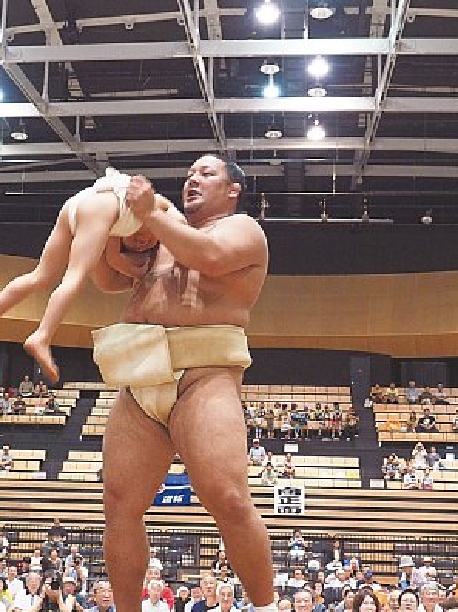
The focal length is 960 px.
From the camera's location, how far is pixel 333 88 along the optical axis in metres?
14.4

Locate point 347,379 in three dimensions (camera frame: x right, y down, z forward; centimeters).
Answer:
(251, 157, 2051)

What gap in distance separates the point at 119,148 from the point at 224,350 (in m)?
12.8

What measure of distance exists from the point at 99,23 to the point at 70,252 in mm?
10267

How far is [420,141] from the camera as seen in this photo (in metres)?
14.9

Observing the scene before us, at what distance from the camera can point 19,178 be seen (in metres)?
18.1

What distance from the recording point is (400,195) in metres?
18.6

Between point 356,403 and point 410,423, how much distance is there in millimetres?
1638

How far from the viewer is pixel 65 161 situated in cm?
1678

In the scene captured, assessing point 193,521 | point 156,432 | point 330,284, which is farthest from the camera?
point 330,284

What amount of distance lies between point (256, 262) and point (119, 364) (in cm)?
52

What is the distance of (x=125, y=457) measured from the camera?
2.98m

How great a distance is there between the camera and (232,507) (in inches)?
108

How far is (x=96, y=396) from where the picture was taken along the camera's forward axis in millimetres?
19286

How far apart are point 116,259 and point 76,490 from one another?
11.6 m

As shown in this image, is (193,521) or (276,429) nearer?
(193,521)

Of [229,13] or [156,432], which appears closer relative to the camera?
[156,432]

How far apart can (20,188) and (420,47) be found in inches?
426

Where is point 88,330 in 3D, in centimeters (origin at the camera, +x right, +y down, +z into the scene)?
(-292, 51, 1991)

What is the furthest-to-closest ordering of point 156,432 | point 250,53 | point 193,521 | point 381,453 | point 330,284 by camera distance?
1. point 330,284
2. point 381,453
3. point 193,521
4. point 250,53
5. point 156,432

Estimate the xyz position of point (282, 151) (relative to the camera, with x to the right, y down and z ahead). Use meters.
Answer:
(0.96, -2.75, 17.21)

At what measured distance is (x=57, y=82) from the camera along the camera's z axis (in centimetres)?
1432

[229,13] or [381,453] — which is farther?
[381,453]
